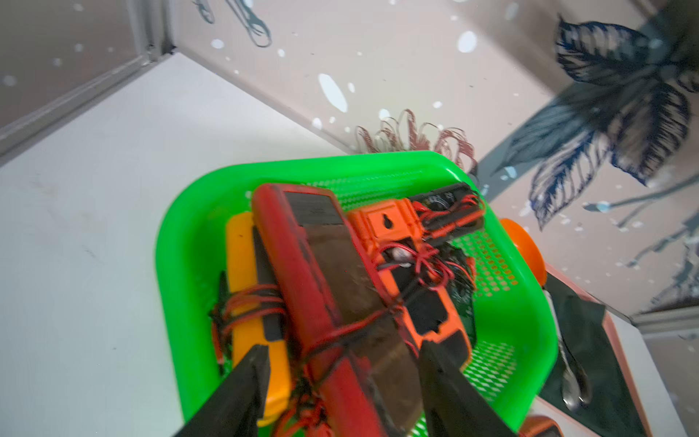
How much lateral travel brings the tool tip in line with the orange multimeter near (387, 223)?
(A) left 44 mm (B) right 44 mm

B

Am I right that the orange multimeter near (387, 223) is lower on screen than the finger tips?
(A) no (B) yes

A

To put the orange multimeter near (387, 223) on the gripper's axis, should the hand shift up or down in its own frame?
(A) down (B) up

A

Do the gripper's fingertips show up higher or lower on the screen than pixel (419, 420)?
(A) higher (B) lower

A

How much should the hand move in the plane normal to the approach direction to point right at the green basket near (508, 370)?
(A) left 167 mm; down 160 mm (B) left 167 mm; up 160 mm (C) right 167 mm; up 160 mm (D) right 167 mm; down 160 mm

D

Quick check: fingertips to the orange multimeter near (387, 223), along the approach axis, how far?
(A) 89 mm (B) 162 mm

B

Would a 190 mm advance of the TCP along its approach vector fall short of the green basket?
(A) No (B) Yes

A

